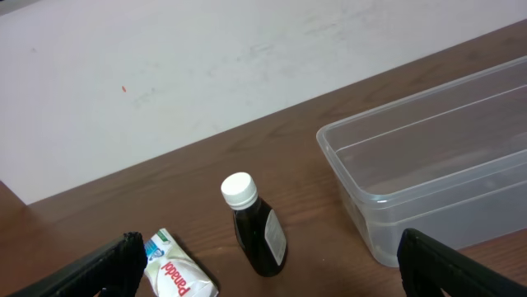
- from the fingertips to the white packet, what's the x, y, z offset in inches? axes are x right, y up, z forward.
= [-3.5, -3.9, 7.0]
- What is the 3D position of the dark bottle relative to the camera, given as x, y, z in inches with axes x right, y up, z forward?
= [-0.2, -3.2, 9.9]
